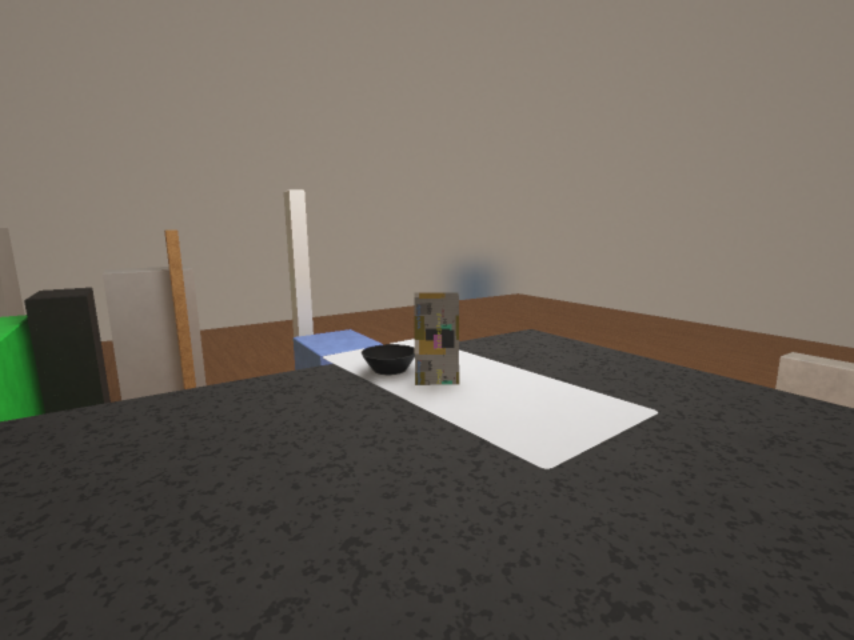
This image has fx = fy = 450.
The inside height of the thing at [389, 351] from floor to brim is 3.0 centimeters.
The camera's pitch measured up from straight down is 78°.
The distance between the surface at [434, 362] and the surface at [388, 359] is 7.3 centimeters.
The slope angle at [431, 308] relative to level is 77°.
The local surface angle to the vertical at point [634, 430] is 89°.
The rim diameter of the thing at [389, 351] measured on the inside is 8.9 centimeters.
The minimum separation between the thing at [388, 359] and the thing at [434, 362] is 1.5 centimeters.
